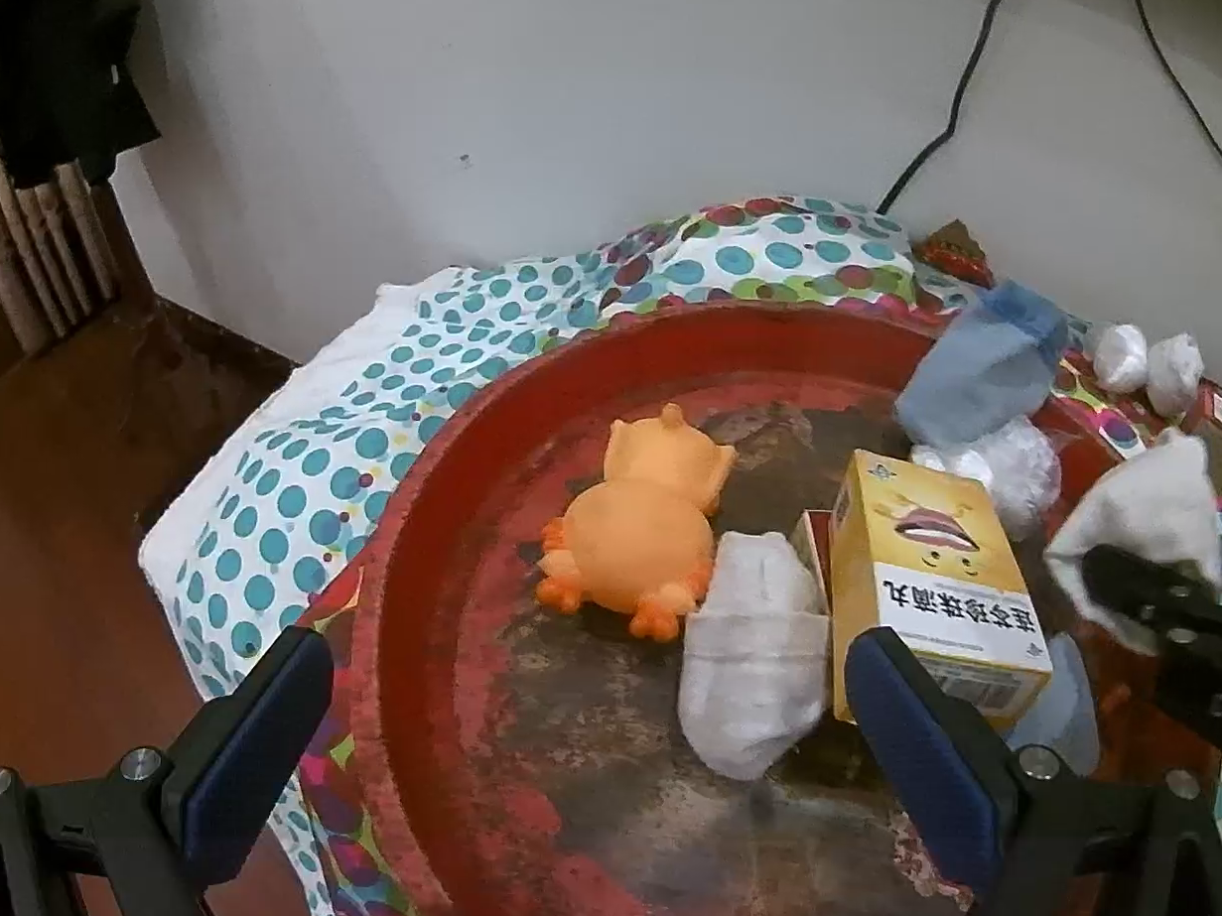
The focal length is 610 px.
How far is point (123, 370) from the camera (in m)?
1.551
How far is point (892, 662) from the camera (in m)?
0.089
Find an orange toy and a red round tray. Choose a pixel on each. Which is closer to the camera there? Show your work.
Orange toy: pixel (631, 545), depth ≈ 18.8 cm
Red round tray: pixel (659, 912), depth ≈ 13.9 cm
Comparison: 13.9 < 18.8
Closer: red round tray
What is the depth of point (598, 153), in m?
0.542
